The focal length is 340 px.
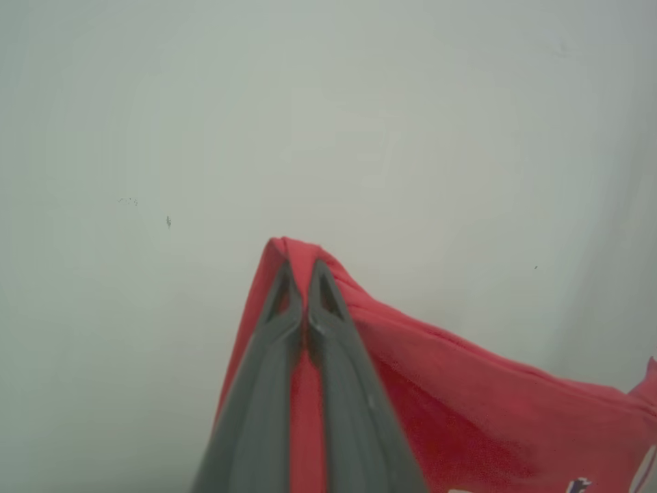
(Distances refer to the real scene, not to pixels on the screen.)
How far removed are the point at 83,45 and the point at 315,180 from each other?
0.251 metres

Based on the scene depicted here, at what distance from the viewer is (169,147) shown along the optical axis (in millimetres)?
286

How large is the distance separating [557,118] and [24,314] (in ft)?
2.770

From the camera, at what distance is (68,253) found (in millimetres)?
267

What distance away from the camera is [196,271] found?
0.327 metres

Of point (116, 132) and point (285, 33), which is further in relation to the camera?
point (285, 33)

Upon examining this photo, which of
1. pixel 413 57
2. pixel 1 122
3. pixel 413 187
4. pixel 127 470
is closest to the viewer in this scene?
pixel 1 122

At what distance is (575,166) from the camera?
69.4cm

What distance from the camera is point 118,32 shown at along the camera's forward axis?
10.03 inches

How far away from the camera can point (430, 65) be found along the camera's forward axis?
0.502 m

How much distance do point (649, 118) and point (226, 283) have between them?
859mm

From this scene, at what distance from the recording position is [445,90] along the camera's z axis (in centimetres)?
52.9

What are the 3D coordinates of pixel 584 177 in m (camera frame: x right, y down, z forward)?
(0.508, -0.137, 0.708)

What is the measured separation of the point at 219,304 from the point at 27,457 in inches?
9.88

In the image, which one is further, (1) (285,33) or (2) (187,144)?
(1) (285,33)

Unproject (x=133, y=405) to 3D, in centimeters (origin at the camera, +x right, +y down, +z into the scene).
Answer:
(-21.1, 17.2, 32.9)

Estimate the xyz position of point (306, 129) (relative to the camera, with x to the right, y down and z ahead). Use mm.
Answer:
(-25, -134, 386)

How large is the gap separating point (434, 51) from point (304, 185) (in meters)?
0.301

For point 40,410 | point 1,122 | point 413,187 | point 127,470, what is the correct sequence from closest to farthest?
point 1,122 → point 40,410 → point 127,470 → point 413,187

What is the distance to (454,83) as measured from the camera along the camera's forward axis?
20.90 inches

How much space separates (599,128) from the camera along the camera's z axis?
0.683 meters

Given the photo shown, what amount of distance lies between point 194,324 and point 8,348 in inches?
6.53
